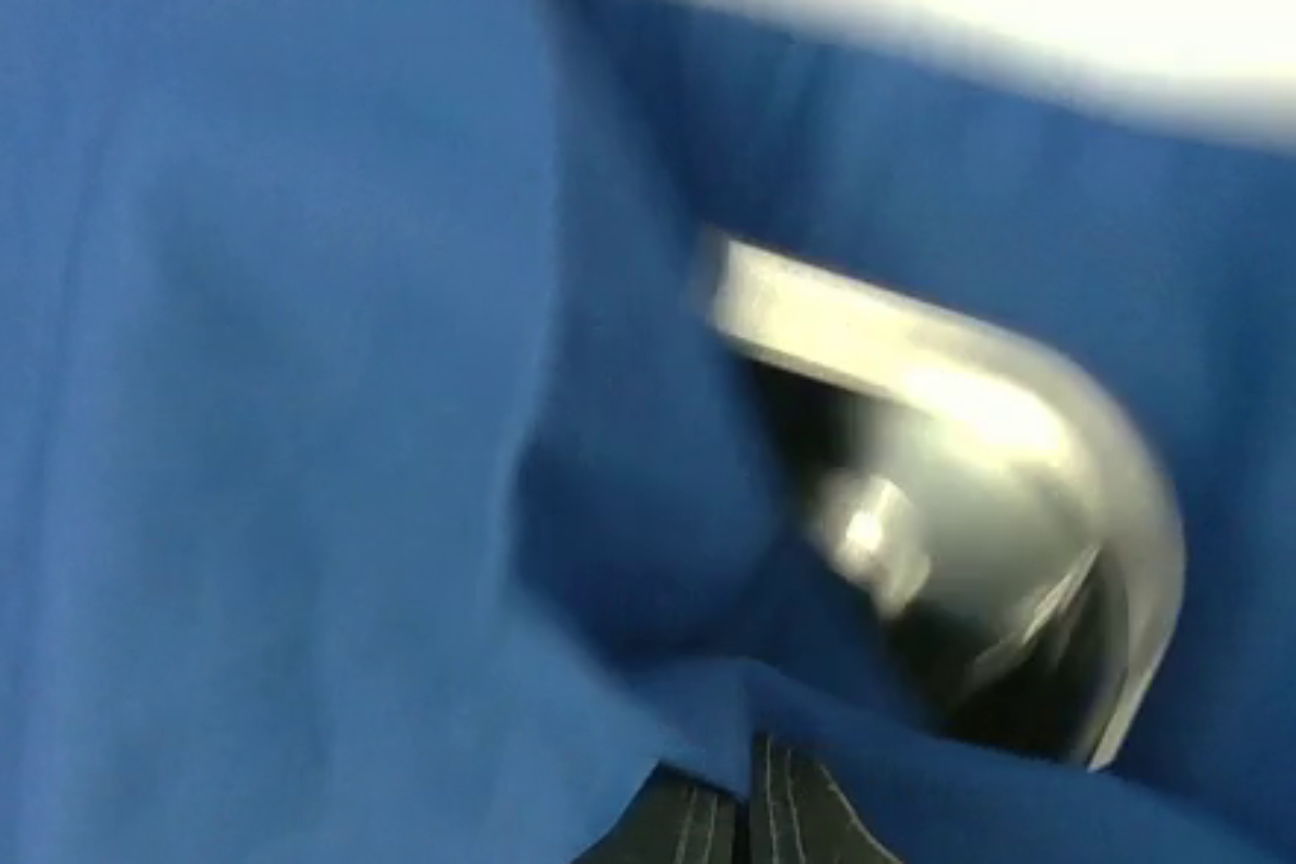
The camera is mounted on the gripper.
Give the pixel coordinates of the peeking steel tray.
988,536
